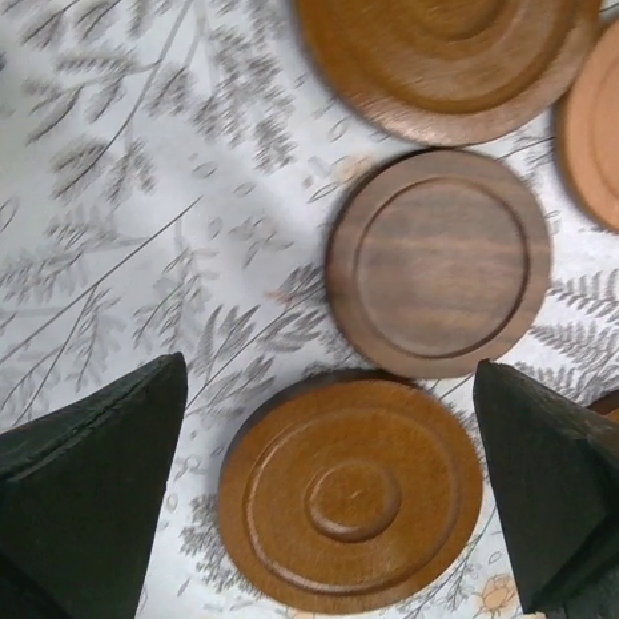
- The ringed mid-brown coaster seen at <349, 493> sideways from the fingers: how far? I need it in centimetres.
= 0.6 to the right
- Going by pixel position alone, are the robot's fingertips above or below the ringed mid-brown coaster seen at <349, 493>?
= above
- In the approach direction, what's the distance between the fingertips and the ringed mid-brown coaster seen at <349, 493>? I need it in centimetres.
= 1.1
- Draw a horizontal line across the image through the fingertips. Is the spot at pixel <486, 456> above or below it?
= below
